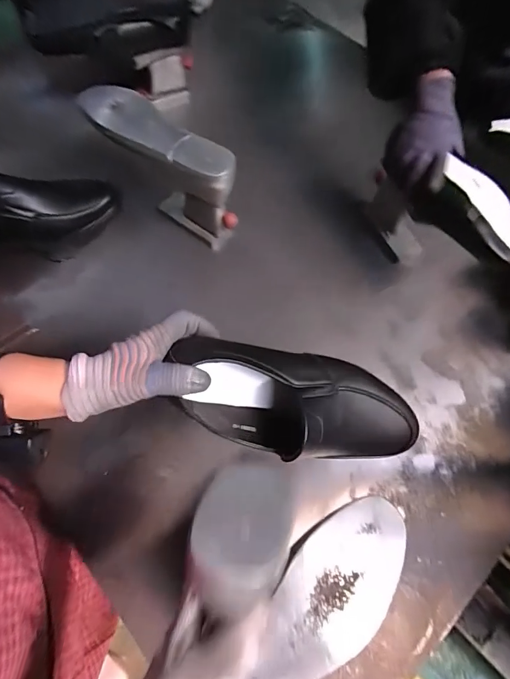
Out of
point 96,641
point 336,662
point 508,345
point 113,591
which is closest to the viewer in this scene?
point 336,662

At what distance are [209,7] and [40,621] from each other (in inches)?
54.84

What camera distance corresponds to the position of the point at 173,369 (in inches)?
12.78

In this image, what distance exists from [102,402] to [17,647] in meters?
0.190

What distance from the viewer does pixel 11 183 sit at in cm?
65.2

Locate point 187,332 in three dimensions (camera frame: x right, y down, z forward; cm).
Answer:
(-6.8, -0.7, 39.6)

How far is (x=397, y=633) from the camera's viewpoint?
1.610 ft

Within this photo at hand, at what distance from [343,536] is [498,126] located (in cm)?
69.4

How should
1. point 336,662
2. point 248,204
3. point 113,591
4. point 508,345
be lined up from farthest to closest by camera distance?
point 248,204 > point 508,345 > point 113,591 > point 336,662

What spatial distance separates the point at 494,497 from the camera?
0.572 metres

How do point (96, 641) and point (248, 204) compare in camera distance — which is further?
point (248, 204)

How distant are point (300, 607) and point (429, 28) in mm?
973

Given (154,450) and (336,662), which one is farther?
(154,450)

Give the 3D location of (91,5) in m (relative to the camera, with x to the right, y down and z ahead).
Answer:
(-0.322, -0.657, 0.772)

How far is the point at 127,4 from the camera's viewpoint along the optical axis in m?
0.727

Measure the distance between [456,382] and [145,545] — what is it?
1.734 feet

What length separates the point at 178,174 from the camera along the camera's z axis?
61.8 centimetres

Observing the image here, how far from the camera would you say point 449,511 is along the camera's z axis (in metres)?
0.560

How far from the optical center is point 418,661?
1.594 feet

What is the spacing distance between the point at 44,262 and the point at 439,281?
717 millimetres

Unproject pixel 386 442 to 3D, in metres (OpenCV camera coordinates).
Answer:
(0.148, 0.115, 0.442)

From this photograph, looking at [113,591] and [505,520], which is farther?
[505,520]

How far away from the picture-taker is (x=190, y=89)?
35.42 inches
